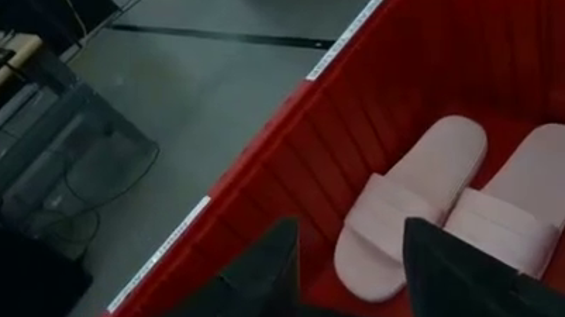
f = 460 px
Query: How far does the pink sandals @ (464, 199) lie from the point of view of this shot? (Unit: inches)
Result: About 18 inches.
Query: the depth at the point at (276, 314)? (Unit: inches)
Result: About 3 inches.
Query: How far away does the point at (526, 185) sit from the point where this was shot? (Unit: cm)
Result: About 46 centimeters.
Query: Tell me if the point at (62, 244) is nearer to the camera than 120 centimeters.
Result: No.
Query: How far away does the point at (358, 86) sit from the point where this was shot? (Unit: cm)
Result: About 48 centimeters.
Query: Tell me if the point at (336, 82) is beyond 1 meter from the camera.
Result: No.
